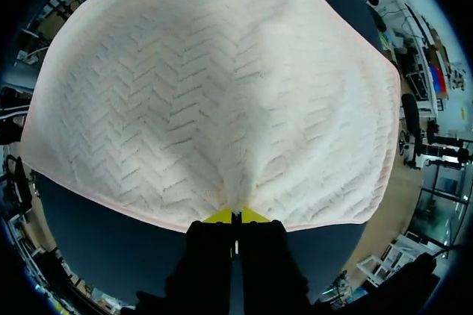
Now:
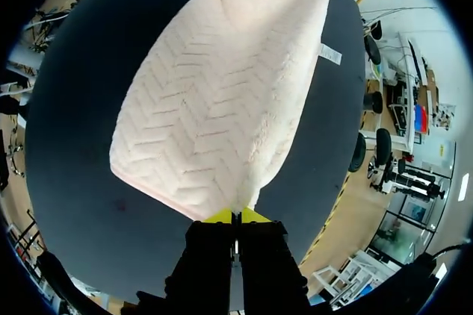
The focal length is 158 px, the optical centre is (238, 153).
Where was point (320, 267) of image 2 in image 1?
[363, 257]
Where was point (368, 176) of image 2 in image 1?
[400, 153]
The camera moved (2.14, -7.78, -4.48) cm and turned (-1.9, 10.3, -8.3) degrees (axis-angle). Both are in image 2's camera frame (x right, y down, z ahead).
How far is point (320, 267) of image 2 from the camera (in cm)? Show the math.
Same point in image 1: (363, 257)
Lens distortion: too large to triangulate
Estimated depth ≈ 175.1 cm
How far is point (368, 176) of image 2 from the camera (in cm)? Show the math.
Same point in image 1: (400, 153)
Lens distortion: too large to triangulate
Estimated depth ≈ 164.9 cm
